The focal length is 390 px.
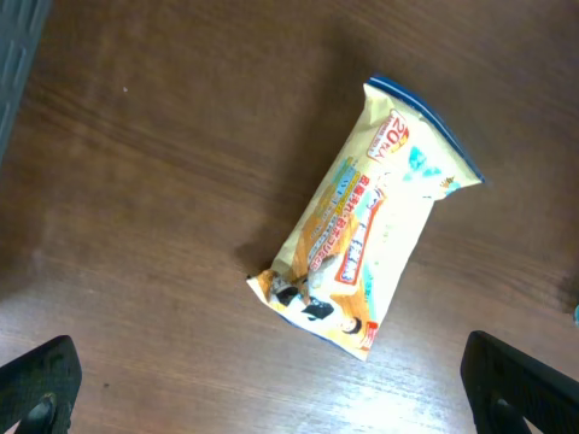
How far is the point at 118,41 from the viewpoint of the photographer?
29.2cm

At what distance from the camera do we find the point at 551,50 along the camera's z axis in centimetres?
36.6

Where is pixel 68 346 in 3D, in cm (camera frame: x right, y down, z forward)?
(-5.2, 3.0, 8.9)

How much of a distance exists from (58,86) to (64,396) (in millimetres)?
275

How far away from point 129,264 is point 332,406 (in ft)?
0.768

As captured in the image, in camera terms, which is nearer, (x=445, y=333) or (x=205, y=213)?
(x=205, y=213)

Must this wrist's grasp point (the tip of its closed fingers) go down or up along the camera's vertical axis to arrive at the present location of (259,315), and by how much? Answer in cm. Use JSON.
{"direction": "down", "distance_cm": 5.4}

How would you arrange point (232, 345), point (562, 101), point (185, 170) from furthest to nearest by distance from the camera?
1. point (562, 101)
2. point (232, 345)
3. point (185, 170)

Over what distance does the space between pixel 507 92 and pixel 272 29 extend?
0.222 m

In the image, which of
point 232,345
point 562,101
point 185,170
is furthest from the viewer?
point 562,101

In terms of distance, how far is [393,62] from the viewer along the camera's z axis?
0.338 metres

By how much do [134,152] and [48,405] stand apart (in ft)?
0.833

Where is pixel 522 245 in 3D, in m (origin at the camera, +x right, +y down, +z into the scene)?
(0.230, 0.028, 0.394)

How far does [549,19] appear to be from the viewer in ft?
1.184

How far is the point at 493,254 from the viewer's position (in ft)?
1.276

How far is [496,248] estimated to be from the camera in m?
0.388

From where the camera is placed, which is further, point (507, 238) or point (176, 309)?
point (507, 238)

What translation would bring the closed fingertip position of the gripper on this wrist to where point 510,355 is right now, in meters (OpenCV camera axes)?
(0.051, -0.005, -0.012)

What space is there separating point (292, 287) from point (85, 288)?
6.74 inches

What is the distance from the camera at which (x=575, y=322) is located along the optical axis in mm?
422

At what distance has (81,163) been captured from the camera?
0.300 m

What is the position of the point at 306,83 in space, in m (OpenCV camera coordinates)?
(0.014, -0.111, 0.326)

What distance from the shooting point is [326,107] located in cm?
33.2

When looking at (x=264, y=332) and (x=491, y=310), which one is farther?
(x=491, y=310)

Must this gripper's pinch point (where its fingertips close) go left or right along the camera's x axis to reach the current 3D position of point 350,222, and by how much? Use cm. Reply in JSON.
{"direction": "right", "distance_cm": 5.0}

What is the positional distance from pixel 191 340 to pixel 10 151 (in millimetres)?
210

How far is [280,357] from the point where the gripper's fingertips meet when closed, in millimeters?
282
